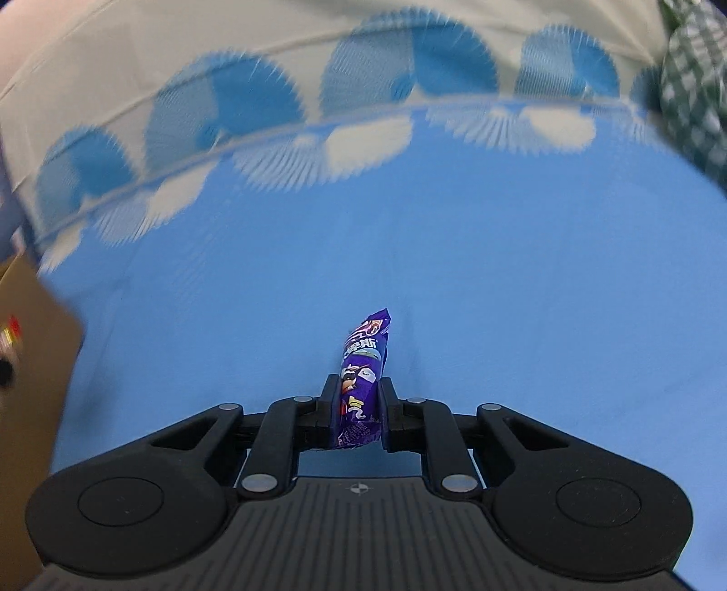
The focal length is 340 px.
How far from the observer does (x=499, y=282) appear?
0.805ft

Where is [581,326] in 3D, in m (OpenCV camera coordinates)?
(0.156, 0.016, 0.205)

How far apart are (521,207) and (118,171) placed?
0.61m

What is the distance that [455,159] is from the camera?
37.0 centimetres

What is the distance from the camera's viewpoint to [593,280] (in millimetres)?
228

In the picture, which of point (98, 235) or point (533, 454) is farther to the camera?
point (98, 235)

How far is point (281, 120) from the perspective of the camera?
1.470 ft

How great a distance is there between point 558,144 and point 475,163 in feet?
0.47

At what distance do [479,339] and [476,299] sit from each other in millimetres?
35

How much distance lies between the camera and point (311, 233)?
0.32 m

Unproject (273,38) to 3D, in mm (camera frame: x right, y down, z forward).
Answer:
(-126, -381, 366)

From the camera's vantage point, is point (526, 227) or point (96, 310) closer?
point (526, 227)

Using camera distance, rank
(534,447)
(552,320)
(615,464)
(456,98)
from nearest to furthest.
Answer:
(615,464) < (534,447) < (552,320) < (456,98)

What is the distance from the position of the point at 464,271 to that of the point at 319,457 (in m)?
0.17

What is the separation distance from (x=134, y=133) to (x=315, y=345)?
19.26 inches

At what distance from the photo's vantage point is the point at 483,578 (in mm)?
33

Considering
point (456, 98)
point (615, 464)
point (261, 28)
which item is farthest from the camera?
point (456, 98)

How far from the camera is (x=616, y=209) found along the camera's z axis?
274 millimetres

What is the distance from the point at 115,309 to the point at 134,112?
0.34 m

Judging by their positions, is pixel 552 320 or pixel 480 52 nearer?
pixel 552 320

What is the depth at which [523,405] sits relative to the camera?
7.14 inches

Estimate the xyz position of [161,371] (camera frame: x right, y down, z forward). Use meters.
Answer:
(-0.167, 0.056, 0.246)

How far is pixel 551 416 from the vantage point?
0.17m
